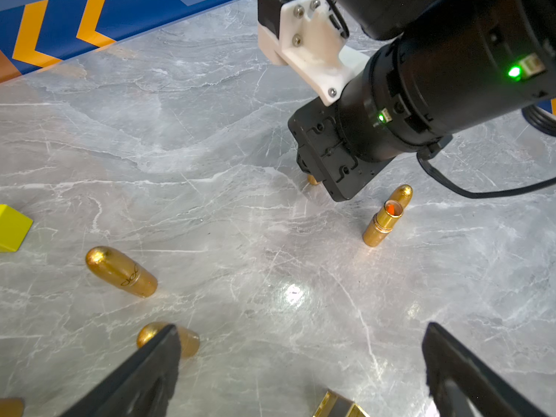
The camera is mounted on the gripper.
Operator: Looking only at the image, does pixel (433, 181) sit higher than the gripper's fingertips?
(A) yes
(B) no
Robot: (A)
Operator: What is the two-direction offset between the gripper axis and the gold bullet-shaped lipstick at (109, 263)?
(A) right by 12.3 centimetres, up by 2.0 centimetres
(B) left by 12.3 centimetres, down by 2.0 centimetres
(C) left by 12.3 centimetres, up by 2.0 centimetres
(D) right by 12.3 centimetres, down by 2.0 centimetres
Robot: (B)
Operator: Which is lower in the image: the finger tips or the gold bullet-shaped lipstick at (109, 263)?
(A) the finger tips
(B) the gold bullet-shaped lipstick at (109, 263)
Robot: (A)
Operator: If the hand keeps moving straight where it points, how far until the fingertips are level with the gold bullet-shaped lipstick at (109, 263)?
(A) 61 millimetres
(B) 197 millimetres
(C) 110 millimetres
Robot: (A)
